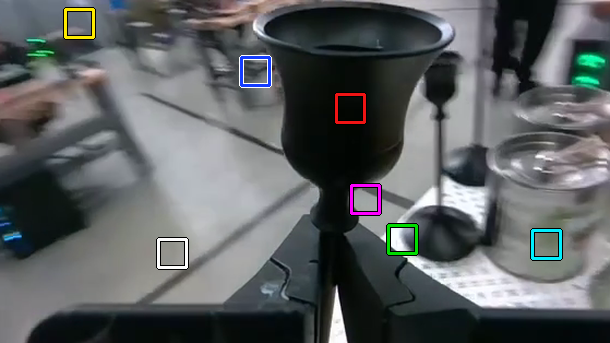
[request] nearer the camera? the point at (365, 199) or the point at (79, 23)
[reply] The point at (365, 199) is nearer.
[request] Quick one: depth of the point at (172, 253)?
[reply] Depth: 1.90 m.
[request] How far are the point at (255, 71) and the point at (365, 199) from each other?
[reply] It's about 2.02 m.
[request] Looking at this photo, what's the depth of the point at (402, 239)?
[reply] Looks like 0.34 m.
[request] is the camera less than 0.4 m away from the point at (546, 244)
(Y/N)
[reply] Y
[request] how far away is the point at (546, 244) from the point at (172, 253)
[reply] Somewhere around 1.91 m.
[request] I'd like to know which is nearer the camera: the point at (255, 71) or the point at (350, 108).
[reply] Pretty sure it's the point at (350, 108).
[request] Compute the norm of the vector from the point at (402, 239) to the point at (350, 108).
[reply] Best guess: 0.29 m.
